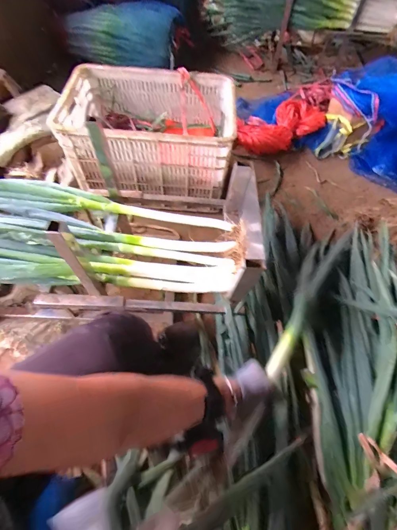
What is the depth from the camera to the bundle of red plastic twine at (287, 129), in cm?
122.5
